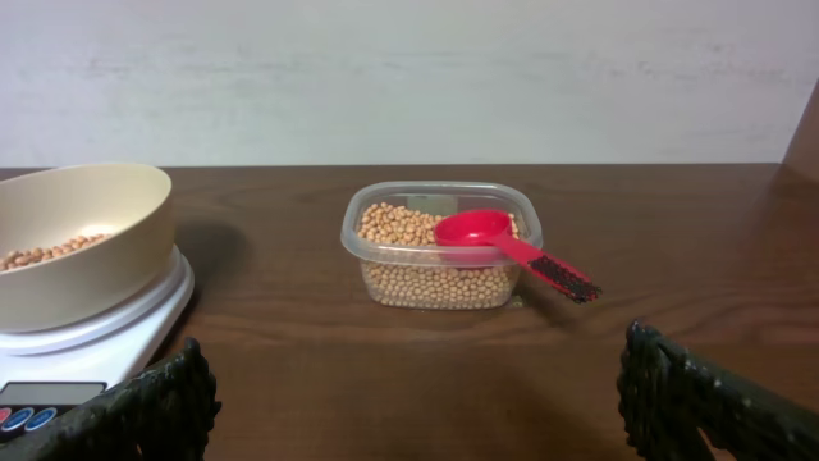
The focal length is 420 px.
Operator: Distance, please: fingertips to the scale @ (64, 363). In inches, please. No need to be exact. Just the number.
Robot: 12
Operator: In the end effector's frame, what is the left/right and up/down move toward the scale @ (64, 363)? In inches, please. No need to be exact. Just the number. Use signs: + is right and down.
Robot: [-9, 5]
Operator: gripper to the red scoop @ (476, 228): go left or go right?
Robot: right
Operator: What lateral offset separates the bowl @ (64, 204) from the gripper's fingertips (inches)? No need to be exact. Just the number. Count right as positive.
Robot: -12
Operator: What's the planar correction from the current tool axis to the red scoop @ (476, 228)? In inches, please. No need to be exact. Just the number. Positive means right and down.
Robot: [2, 3]
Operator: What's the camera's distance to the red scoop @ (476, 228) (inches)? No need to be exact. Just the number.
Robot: 14
